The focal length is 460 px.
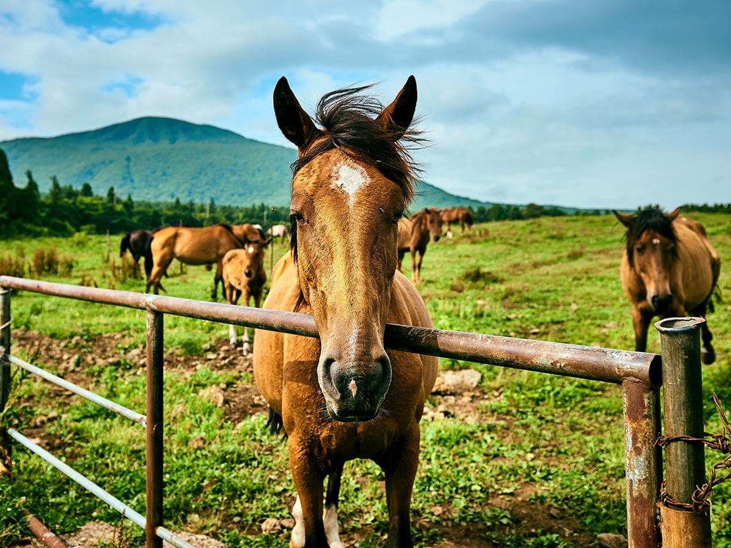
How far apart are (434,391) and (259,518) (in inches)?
110

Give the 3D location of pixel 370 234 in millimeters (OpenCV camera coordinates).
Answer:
(18, -142, 1654)

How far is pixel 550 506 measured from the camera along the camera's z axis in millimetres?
3545

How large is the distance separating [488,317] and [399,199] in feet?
23.5

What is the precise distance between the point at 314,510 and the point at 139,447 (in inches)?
107

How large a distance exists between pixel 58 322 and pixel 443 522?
849cm

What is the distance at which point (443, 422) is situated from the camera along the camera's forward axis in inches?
184

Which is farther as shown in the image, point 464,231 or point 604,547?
point 464,231

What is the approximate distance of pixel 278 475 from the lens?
3.92 m

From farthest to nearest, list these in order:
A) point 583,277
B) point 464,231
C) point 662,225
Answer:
point 464,231
point 583,277
point 662,225

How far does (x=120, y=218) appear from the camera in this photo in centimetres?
5424

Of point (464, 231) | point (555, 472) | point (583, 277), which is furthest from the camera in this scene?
point (464, 231)

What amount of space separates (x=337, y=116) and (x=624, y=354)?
1512 millimetres

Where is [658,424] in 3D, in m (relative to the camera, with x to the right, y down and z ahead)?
(0.63, 0.33, 1.02)

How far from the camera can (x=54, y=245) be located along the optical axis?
83.9ft

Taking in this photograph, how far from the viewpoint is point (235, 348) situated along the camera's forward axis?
742 cm

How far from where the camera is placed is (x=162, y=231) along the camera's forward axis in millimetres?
13492

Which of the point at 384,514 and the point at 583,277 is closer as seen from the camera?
the point at 384,514

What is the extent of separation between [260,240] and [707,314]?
8692mm

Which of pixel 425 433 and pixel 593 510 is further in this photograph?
pixel 425 433

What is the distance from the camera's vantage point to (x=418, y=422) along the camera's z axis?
2.37m

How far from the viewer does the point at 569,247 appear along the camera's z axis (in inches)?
752

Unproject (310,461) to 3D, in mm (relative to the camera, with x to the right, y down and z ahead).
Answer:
(-264, 893, 2191)
